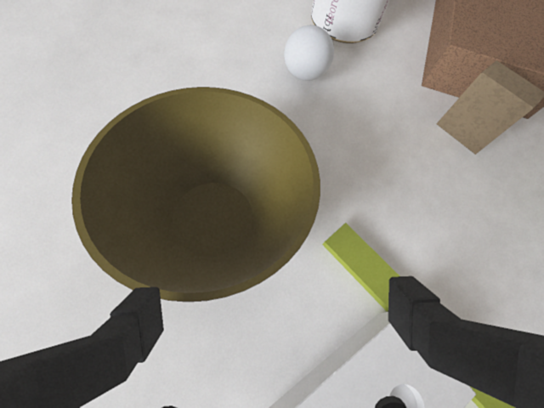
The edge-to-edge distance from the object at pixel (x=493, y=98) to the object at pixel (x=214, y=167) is 13.8 cm.
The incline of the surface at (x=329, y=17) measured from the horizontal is 90 deg.
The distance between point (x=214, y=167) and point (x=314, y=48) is 11.7 cm.
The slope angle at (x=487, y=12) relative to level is 0 deg.
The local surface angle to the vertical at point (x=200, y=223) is 90 deg.
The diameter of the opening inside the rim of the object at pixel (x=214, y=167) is 10.9 cm.
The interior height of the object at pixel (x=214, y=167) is 5.3 cm.
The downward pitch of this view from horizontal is 65 deg.
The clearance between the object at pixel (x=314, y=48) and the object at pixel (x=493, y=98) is 9.8 cm.
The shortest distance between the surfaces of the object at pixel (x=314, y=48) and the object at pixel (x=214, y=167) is 8.1 cm.
